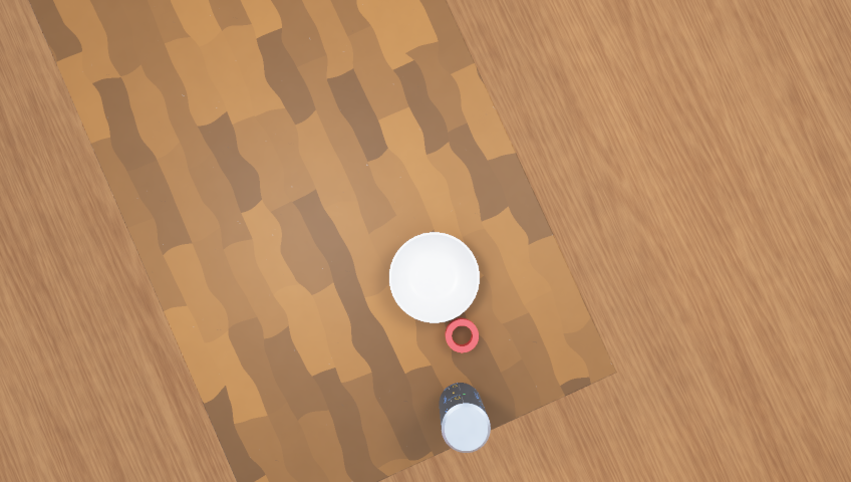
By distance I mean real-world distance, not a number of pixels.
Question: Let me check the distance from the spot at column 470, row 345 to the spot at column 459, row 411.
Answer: 0.126 meters

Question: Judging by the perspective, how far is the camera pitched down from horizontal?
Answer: 88°

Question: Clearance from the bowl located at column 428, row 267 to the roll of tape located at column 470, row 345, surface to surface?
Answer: 0.013 meters

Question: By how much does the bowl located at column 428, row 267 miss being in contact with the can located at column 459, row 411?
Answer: 0.101 meters

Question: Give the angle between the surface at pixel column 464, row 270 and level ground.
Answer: 41°

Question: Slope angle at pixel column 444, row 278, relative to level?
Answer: 0°

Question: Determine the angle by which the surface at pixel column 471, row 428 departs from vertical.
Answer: 90°

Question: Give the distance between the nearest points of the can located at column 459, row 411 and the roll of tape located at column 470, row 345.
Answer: 0.049 meters

